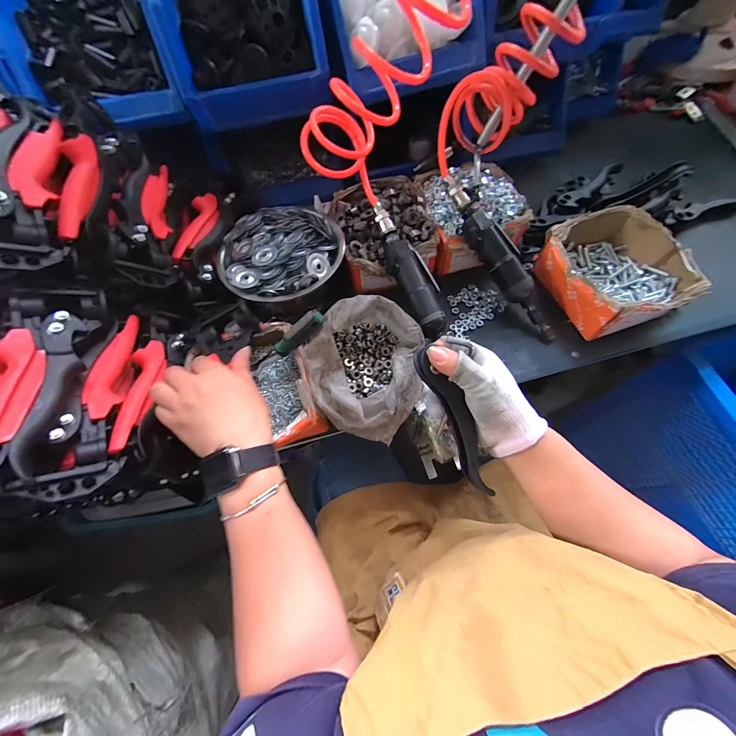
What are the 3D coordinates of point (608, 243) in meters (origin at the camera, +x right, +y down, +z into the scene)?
(0.371, -0.192, 0.481)

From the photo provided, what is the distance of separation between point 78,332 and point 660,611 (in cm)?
53.3

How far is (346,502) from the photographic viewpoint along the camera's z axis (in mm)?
462

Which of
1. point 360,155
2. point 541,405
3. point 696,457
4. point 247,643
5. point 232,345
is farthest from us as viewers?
point 541,405

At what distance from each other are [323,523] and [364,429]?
206 millimetres

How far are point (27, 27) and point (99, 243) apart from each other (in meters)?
0.354

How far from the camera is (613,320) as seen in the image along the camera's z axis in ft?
1.294

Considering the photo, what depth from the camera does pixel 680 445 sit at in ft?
1.953

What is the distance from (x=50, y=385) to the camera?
288 mm

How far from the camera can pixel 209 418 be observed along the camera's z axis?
0.946 feet

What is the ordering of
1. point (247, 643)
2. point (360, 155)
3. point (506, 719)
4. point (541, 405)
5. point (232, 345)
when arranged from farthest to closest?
point (541, 405)
point (360, 155)
point (232, 345)
point (247, 643)
point (506, 719)

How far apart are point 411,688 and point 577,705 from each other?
94 mm

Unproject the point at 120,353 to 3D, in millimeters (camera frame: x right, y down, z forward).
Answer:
(-284, -17, 359)

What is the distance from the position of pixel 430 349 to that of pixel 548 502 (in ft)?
0.622

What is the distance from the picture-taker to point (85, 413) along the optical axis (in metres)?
0.315

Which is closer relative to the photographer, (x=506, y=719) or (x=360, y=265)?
(x=506, y=719)

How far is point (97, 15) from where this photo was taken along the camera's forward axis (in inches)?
16.94

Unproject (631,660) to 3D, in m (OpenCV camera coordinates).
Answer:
(0.153, 0.170, 0.182)

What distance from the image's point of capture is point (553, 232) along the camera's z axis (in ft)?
1.443

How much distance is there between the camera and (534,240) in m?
0.490

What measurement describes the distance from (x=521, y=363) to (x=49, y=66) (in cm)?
77.3

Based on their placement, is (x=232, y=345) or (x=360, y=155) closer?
(x=232, y=345)

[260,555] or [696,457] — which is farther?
[696,457]
